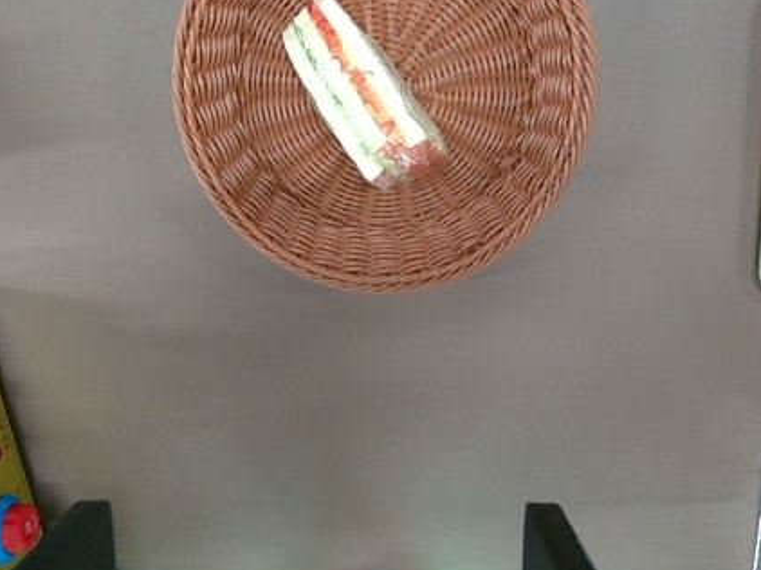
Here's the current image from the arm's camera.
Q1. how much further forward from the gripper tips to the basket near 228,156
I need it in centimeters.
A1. 38.0cm

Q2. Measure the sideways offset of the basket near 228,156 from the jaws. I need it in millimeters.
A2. left: 97mm

